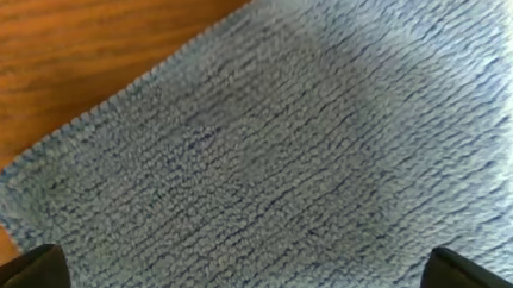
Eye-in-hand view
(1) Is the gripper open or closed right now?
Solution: Open, fingers apart
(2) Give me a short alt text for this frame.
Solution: A blue-grey towel lies on a brown wooden surface, with dark gripper fingertips at the bottom corners.
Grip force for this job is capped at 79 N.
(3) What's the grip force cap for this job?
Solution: The grip force is capped at 79 N.
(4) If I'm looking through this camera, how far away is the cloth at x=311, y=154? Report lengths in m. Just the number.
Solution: 0.129
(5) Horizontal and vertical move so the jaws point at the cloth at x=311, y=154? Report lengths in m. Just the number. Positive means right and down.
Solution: (0.024, -0.008)
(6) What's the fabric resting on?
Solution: A brown wooden surface
